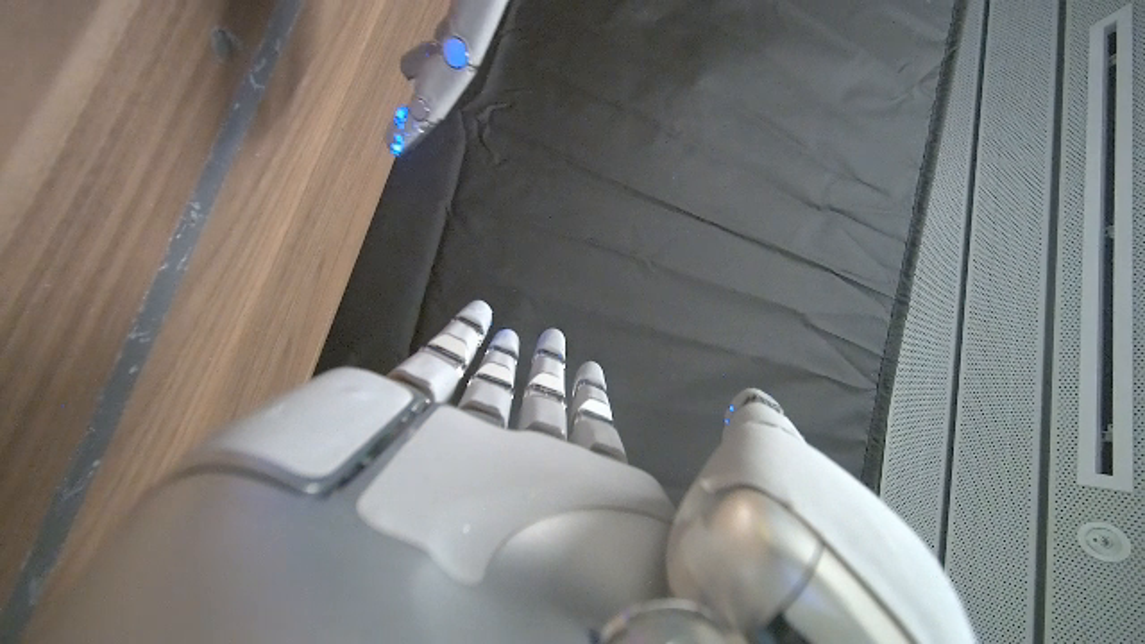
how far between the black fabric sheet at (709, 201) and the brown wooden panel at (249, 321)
0.572m

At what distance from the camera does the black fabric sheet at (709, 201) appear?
0.608m

